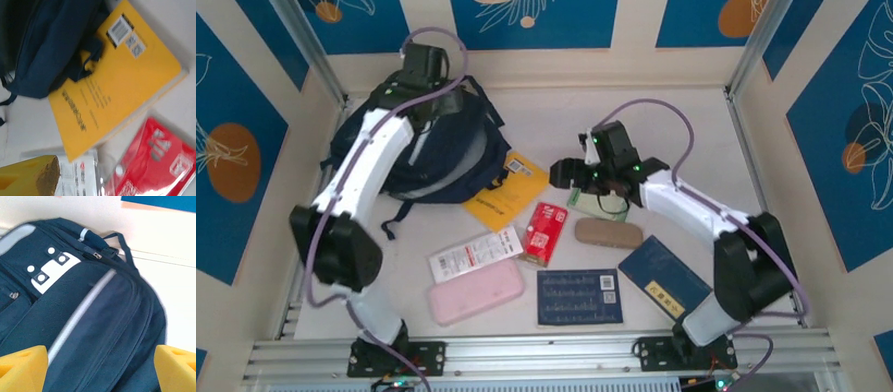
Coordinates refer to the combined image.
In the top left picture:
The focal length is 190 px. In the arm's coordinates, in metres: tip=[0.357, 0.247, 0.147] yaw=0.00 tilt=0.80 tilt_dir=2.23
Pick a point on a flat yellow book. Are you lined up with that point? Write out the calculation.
Flat yellow book: at (117, 93)
Going straight down, the gripper lands at: (192, 143)
Offset right in the picture: about -0.089 m
Offset up in the picture: about 0.060 m
Picture right, in the arm's axes = (cos(yaw), sin(yaw)) = (cos(0.00), sin(0.00)) = (1.000, 0.000)
Picture up, in the arm's axes = (-sin(yaw), cos(yaw)) = (0.000, 1.000)
Move = offset right * picture right + offset up * picture up = -0.089 * (1.000, 0.000) + 0.060 * (0.000, 1.000) = (-0.089, 0.060) m
Target = tip + move = (0.357, 0.247) + (-0.089, 0.060) = (0.268, 0.307) m
Distance to move = sqrt((-0.089)^2 + 0.060^2) = 0.107 m
Lined up (within 0.02 m)? 0.107 >= 0.02, so no
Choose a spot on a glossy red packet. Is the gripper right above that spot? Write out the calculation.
Glossy red packet: at (153, 174)
Going straight down, the gripper lands at: (192, 143)
Offset right in the picture: about -0.044 m
Offset up in the picture: about -0.037 m
Picture right, in the arm's axes = (cos(yaw), sin(yaw)) = (cos(0.00), sin(0.00)) = (1.000, 0.000)
Picture up, in the arm's axes = (-sin(yaw), cos(yaw)) = (0.000, 1.000)
Move = offset right * picture right + offset up * picture up = -0.044 * (1.000, 0.000) + (-0.037) * (0.000, 1.000) = (-0.044, -0.037) m
Target = tip + move = (0.357, 0.247) + (-0.044, -0.037) = (0.313, 0.210) m
Distance to move = sqrt((-0.044)^2 + (-0.037)^2) = 0.057 m
Lined up (within 0.02 m)? 0.057 >= 0.02, so no
